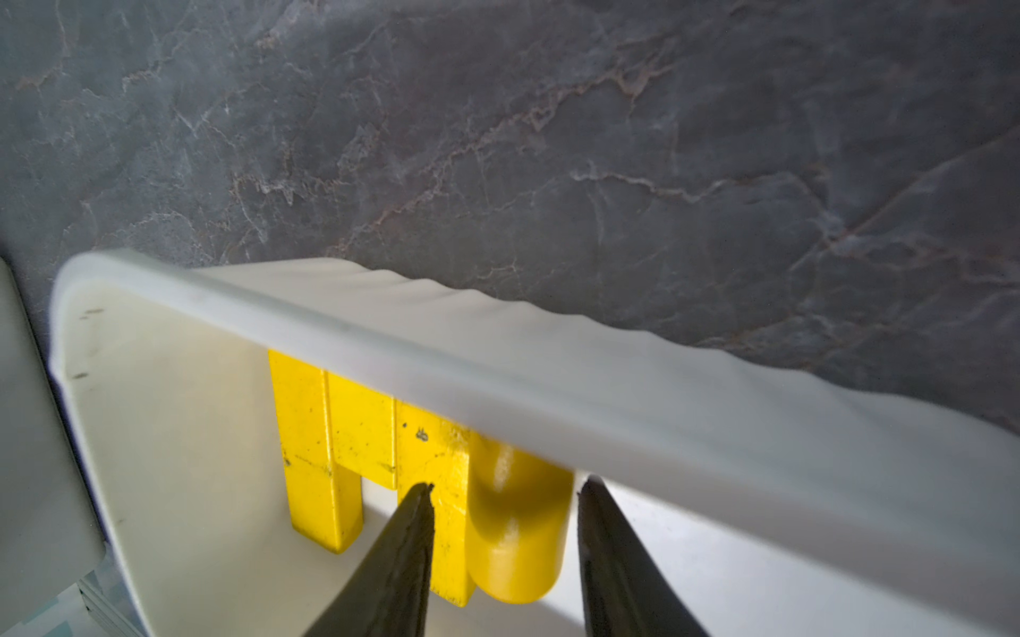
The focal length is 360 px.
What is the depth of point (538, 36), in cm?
8.9
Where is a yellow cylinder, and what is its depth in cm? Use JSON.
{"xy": [516, 552], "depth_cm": 8.8}
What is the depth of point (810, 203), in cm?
7.5
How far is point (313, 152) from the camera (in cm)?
12.8
